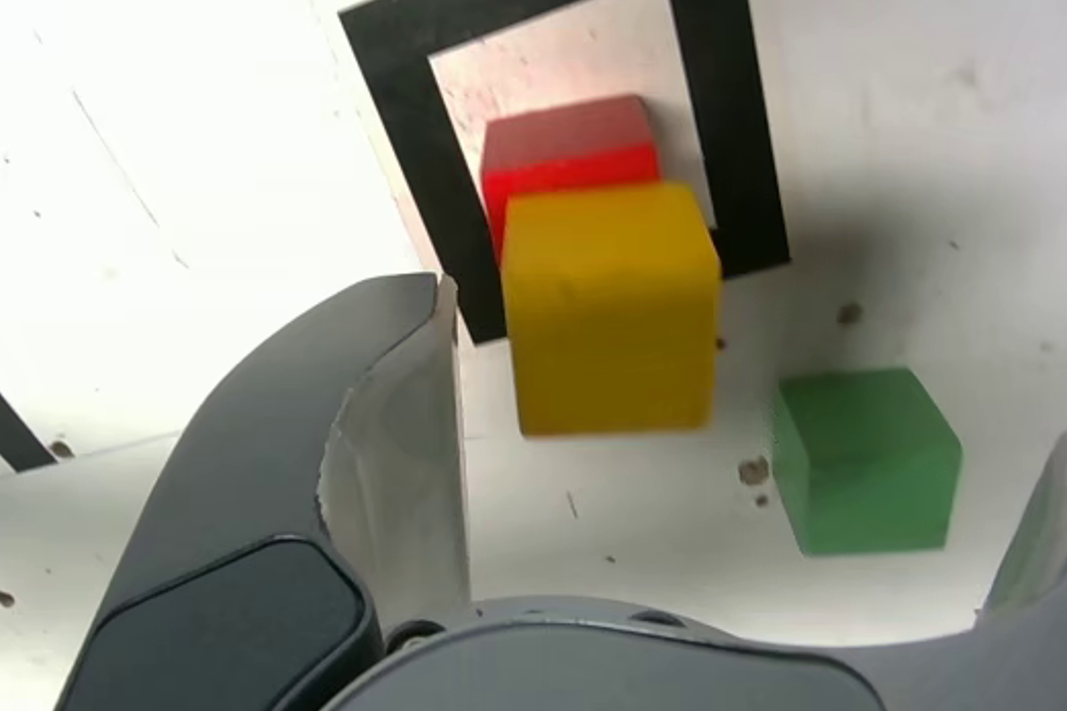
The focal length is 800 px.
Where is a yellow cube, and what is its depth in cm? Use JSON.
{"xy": [608, 268], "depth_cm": 15.3}
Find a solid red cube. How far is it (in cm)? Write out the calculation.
Pixel: (581, 146)
Endpoints: (482, 194), (657, 159)
Span in the image = sqrt((657 - 482)**2 + (194 - 159)**2) = 178 px
Actual span ~ 4.0 cm
Depth = focal length * actual span / span in the image = 800 * 4.0 / 178 = 18.0 cm
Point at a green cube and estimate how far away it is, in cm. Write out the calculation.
Pixel: (867, 452)
Endpoints: (776, 469), (961, 455)
Span in the image = sqrt((961 - 776)**2 + (469 - 455)**2) = 186 px
Actual span ~ 5.3 cm
Depth = focal length * actual span / span in the image = 800 * 5.3 / 186 = 22.8 cm
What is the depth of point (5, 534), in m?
0.329
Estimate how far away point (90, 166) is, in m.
0.234
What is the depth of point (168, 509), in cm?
8.0
